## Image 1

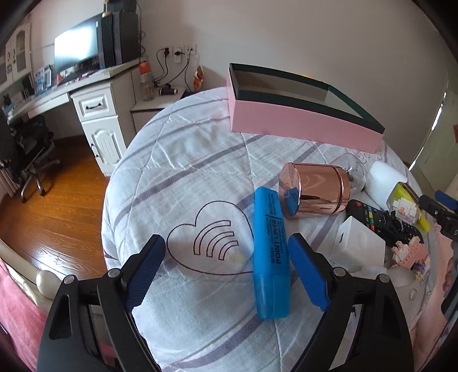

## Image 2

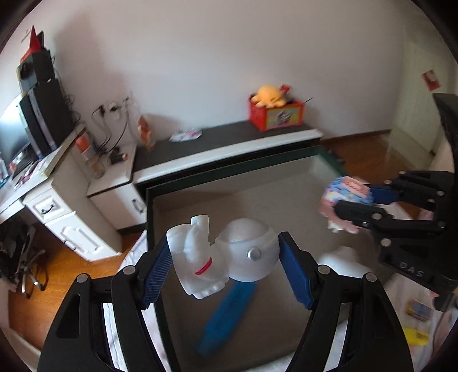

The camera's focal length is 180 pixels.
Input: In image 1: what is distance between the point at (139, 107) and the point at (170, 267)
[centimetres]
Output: ~108.9 centimetres
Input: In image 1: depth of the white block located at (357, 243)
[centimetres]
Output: I'd say 10.4 centimetres.
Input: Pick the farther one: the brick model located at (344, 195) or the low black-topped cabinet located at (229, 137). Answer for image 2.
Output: The low black-topped cabinet is further.
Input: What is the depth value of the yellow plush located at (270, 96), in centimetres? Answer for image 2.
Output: About 92.6 centimetres.
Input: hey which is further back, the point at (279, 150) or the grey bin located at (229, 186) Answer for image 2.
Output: It's the point at (279, 150).
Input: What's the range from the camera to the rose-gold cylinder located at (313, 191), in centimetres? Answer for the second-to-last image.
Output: The camera is 11.8 centimetres from the rose-gold cylinder located at (313, 191).
